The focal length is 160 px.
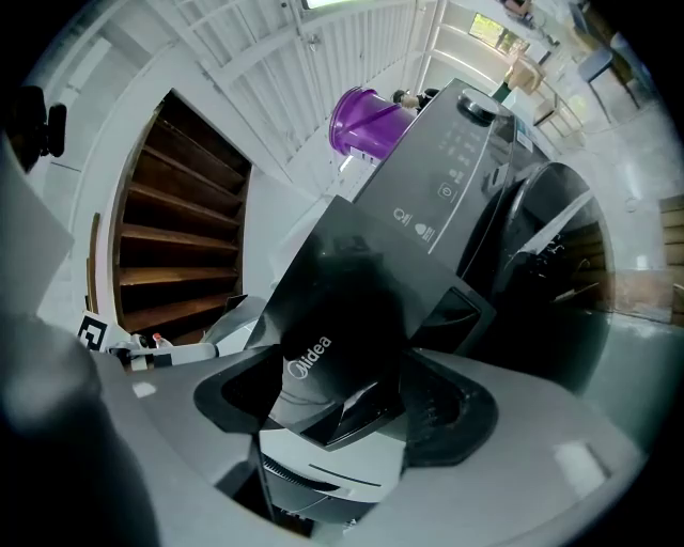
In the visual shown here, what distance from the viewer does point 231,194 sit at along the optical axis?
54.87 inches

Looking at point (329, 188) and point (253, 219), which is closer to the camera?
point (253, 219)

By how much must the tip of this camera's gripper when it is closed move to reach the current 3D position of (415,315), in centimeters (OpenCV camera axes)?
(5.0, -2.5, -1.9)

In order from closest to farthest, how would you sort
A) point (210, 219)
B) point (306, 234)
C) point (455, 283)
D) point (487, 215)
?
point (455, 283) → point (487, 215) → point (306, 234) → point (210, 219)

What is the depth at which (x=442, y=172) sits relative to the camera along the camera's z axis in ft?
0.469

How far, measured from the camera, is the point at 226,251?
1.382 meters

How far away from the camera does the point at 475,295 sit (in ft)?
0.279

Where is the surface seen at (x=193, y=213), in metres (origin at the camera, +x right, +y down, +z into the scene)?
(-1.161, -0.431, 0.977)

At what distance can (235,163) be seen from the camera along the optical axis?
1440mm

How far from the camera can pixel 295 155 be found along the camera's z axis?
2223 millimetres

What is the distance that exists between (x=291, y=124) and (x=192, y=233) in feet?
6.102

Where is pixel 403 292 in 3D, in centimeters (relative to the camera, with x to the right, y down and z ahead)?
(3.5, 1.4, 8.6)

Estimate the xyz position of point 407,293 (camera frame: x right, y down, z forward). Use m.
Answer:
(0.037, 0.014, 0.086)

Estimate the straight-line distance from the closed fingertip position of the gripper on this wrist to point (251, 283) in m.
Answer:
1.748

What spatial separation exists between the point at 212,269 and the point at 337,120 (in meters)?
1.593

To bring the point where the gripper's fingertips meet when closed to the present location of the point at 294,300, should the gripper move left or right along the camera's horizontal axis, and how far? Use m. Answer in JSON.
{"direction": "left", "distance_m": 0.021}

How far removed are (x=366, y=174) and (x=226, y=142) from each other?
3.982 meters

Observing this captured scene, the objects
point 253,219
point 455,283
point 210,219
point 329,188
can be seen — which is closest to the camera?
point 455,283

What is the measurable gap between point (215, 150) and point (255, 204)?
2.346 feet

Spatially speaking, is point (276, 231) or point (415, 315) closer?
point (415, 315)

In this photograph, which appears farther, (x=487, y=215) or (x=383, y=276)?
(x=487, y=215)

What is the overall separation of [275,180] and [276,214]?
0.445m

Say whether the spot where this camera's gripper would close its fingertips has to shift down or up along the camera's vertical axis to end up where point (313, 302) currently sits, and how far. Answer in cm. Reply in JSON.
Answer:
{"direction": "up", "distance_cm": 3.3}

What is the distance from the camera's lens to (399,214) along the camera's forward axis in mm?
151

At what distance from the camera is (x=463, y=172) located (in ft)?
0.456

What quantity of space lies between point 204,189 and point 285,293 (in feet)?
5.421

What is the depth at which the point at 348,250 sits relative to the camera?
3.42 inches
